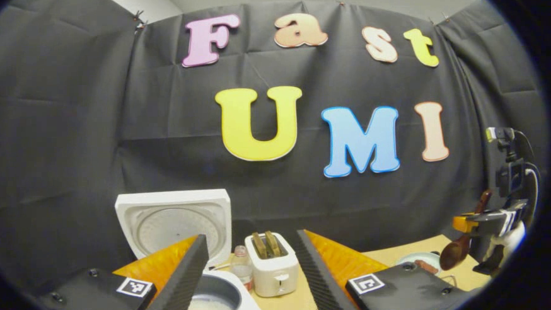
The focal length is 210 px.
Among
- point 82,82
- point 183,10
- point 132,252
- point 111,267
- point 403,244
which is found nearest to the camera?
point 82,82

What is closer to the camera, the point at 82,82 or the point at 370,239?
the point at 82,82

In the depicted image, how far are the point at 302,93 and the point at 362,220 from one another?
0.692 m

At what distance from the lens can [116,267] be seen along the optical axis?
0.594 meters

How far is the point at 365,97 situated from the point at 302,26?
0.503 metres

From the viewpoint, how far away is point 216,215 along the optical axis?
42.6 cm

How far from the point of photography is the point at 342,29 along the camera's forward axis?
31.03 inches

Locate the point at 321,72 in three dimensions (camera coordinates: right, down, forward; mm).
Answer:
(213, -405, 799)

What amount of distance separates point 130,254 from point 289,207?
2.830ft

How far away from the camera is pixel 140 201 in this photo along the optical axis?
0.333 meters

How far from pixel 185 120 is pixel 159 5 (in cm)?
208.4

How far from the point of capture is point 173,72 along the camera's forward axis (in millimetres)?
808

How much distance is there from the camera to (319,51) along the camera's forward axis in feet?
2.615

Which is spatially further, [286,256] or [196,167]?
[196,167]

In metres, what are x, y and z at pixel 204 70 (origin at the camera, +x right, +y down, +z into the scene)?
(-0.320, -0.446, 0.813)

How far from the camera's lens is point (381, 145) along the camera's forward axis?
794 millimetres

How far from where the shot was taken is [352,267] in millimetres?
93

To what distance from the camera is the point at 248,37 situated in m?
0.819

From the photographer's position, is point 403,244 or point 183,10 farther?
point 183,10

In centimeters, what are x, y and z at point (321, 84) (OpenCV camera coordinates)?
(20.6, -33.5, 79.9)

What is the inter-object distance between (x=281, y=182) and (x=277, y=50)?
67.3 centimetres

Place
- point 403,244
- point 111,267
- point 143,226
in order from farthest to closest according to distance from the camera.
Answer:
point 403,244 > point 111,267 > point 143,226

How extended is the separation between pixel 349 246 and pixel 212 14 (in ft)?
5.086
